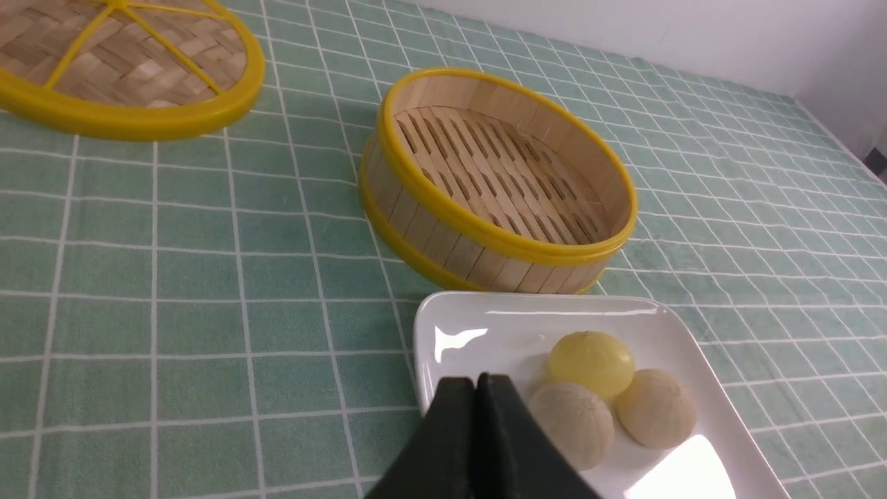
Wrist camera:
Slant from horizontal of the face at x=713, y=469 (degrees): 4
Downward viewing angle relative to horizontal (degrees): 40
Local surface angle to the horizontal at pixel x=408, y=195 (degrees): 89
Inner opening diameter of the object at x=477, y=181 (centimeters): 20.3
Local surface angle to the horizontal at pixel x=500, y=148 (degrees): 6
